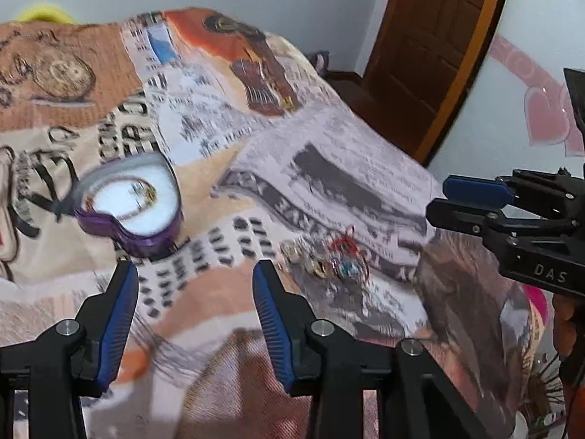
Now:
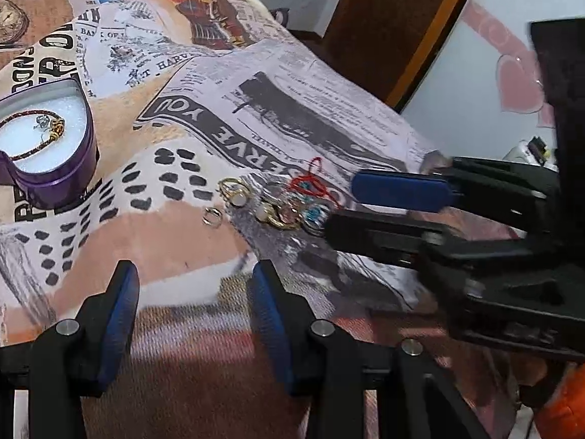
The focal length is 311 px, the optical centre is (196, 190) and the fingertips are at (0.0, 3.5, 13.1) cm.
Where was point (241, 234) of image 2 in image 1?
[295, 282]
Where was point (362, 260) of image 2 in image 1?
[380, 299]
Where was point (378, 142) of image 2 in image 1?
[404, 200]
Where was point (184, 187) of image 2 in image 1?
[256, 248]
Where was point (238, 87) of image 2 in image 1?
[292, 160]
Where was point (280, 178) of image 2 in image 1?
[324, 240]
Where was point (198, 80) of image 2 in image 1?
[261, 157]
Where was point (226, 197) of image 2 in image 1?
[286, 256]
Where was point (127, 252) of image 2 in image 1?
[219, 295]
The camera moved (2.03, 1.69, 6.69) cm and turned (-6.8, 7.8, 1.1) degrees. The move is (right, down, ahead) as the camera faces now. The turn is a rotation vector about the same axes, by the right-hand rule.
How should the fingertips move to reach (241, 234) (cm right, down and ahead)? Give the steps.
Same point in image 1: (295, 282)
Lens distortion: small
Corrected for the turn = (295, 282) rotated by (6.8, -7.8, -1.1) degrees = (249, 239)
Parallax in x = 249 - 241 = 8 px, too small to triangulate
Depth by eye ≈ 15.5 cm
Right of the camera = (x - centre x) × depth / focal length = (241 - 196) × 15.5 / 311 = 2.2 cm
Down from the camera = (y - centre y) × depth / focal length = (234 - 190) × 15.5 / 311 = 2.2 cm
From the fingertips = (right, down, depth) - fingertips = (2.2, 2.2, 15.5) - (0.0, 3.5, 13.1) = (2.2, -1.3, 2.4) cm
Between the fingers? no
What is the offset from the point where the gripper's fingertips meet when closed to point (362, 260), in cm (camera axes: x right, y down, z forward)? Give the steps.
Same point in image 1: (380, 299)
Lens distortion: too large to triangulate
Depth by eye ≈ 14.5 cm
Right of the camera ≈ 8.8 cm
Down from the camera ≈ 3.7 cm
From the fingertips = (right, down, depth) - fingertips = (8.8, 3.7, 14.5) - (0.0, 3.5, 13.1) = (8.8, 0.2, 1.4) cm
Between the fingers? no
